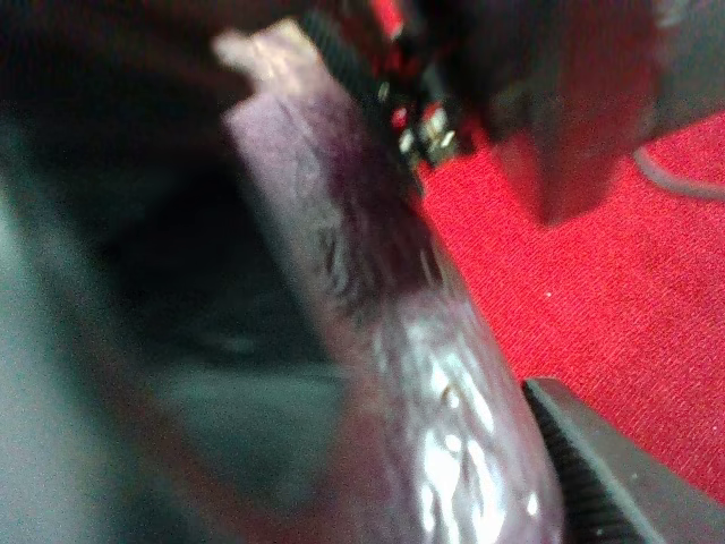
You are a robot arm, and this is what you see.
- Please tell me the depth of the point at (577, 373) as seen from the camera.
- 14.9 in
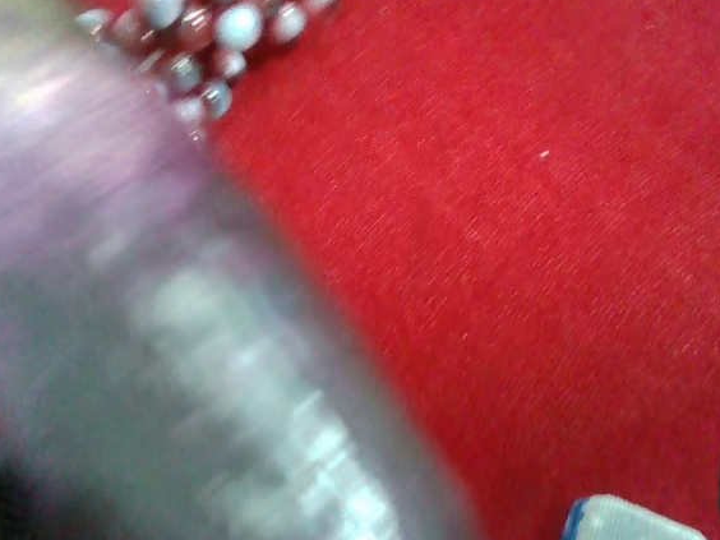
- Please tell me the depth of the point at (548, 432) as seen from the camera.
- 13.4 in
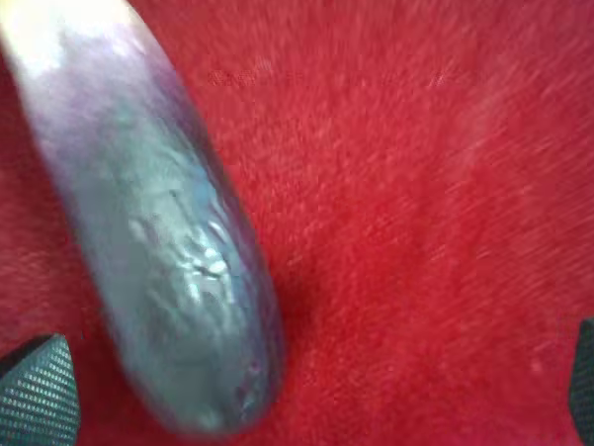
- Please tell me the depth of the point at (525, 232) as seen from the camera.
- 7.4 in
